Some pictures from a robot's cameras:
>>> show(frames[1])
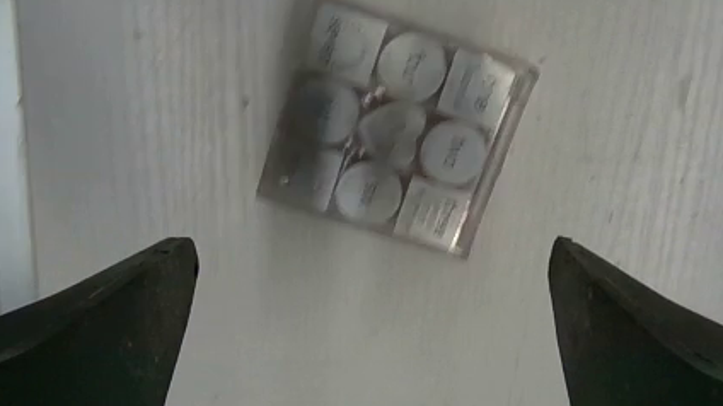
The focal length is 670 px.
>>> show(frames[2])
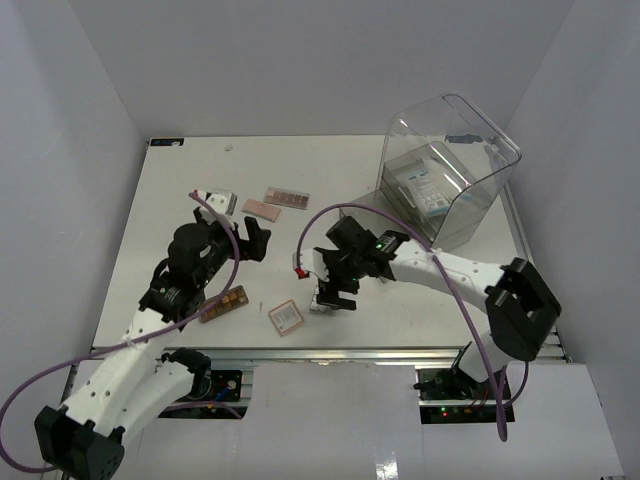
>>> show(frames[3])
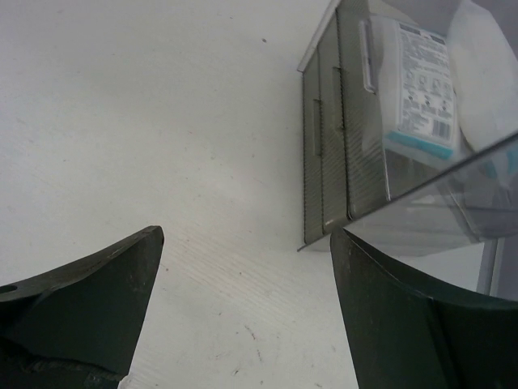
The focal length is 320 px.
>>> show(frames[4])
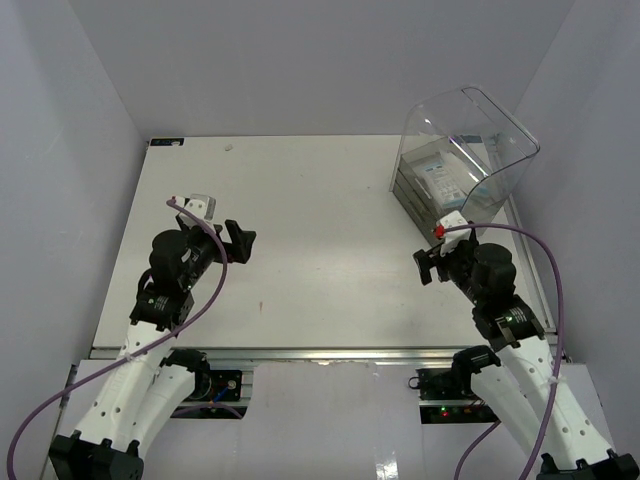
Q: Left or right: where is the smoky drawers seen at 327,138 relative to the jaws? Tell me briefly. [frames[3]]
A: Right, judging by the image.
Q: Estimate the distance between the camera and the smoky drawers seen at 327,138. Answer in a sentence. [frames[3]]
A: I'd say 31.7 cm.
